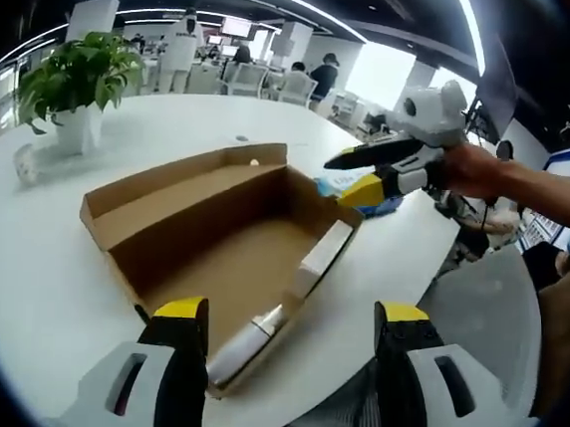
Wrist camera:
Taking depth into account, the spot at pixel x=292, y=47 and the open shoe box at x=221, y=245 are 432.3 centimetres apart.
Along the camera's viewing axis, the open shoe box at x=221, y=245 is 29.2 centimetres out.
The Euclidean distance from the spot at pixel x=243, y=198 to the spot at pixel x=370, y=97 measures 580.6 centimetres.
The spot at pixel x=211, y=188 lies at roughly 26.0 centimetres from the camera.
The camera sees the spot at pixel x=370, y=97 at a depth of 465.5 centimetres.
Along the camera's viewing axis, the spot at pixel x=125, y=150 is 38.4 centimetres out.
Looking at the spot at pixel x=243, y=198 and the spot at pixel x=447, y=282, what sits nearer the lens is the spot at pixel x=243, y=198.
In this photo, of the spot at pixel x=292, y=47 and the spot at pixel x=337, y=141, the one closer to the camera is the spot at pixel x=337, y=141.
